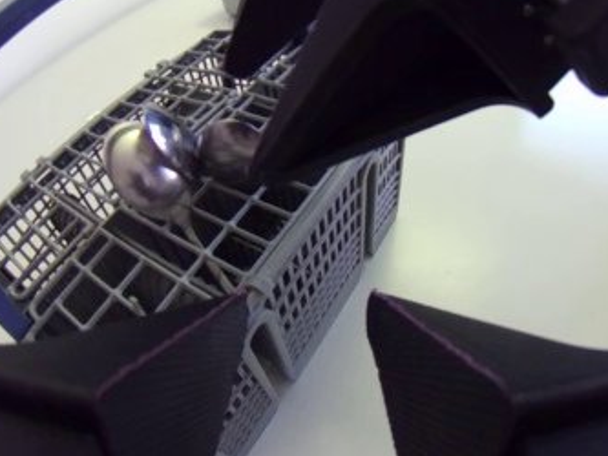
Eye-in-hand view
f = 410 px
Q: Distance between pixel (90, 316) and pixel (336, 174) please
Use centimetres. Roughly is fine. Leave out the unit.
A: 11
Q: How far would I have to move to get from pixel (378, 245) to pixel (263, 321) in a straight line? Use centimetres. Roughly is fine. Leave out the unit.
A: 14
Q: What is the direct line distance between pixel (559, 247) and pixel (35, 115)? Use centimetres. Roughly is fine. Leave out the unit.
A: 61
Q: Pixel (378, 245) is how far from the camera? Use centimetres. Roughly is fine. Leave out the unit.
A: 28
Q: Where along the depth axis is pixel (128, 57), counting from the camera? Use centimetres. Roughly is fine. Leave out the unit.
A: 52
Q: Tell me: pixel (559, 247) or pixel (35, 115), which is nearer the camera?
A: pixel (559, 247)
